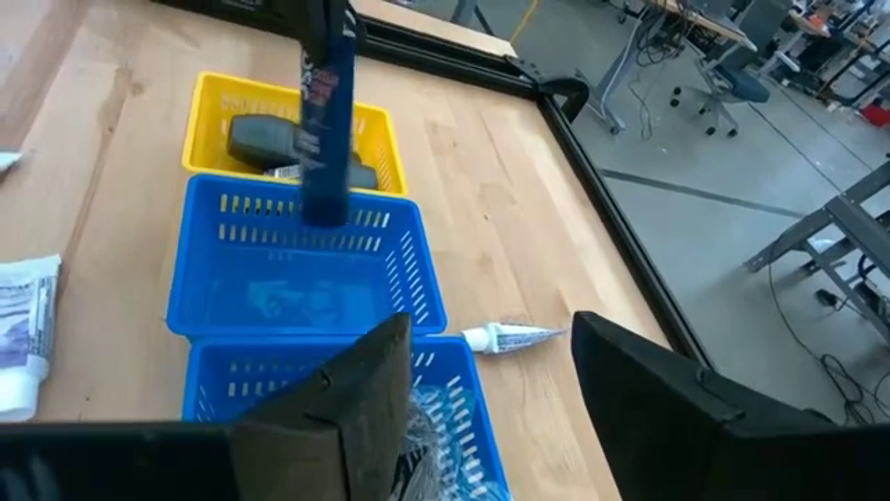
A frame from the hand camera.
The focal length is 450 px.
Query: How far apart are the fingertips and the white tube at pixel (29,277)?
Result: Something like 28.4 centimetres.
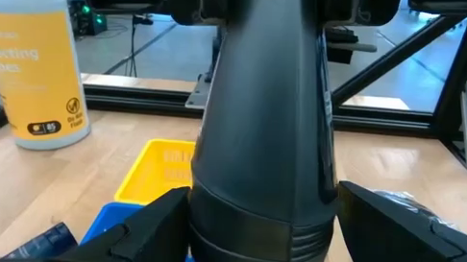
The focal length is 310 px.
Query: How far apart are the fingertips and the white tube at pixel (16,6)?
Result: Something like 39.3 centimetres.
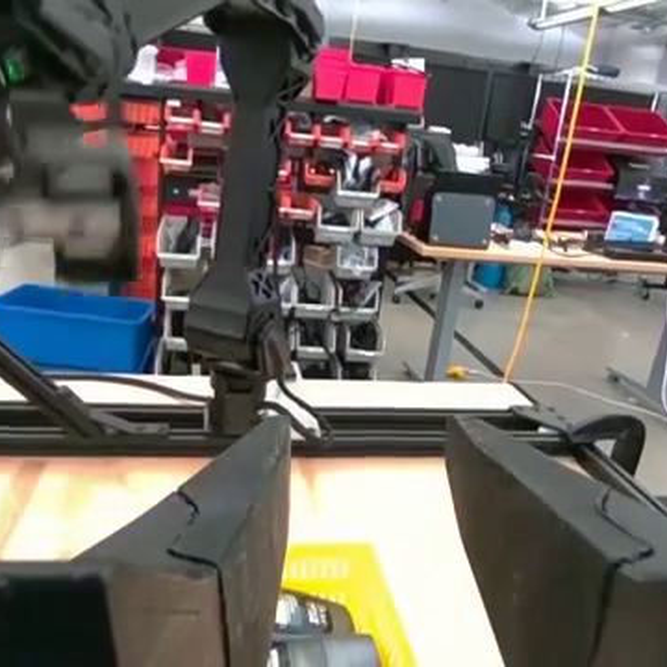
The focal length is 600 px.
Query: How far apart are the fingertips and the yellow bin at pixel (332,571)?
Result: Something like 31.4 centimetres.
